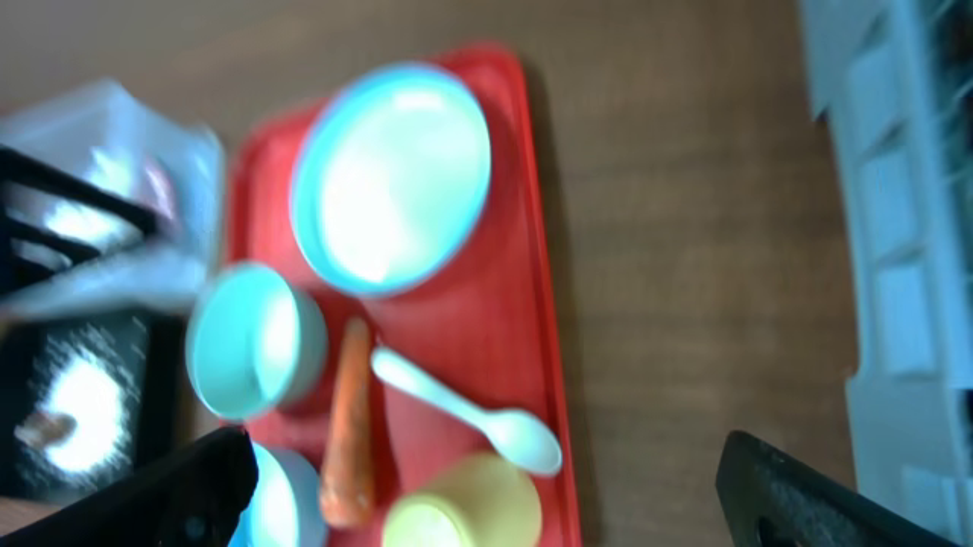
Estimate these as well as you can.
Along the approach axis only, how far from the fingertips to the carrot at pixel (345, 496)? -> Approx. 0.164 m.
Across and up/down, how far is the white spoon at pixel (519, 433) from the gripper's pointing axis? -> 0.023 m to the right, 0.151 m down.
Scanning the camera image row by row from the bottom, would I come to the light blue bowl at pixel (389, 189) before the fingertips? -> No.
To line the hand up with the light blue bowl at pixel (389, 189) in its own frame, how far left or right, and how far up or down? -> 0.077 m to the left, 0.035 m down.
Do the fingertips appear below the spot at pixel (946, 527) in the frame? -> No.
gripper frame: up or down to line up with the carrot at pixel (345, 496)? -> Down.
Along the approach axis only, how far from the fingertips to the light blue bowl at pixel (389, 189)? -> Approx. 0.323 m.
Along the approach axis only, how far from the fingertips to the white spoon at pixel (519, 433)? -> Approx. 0.169 m.
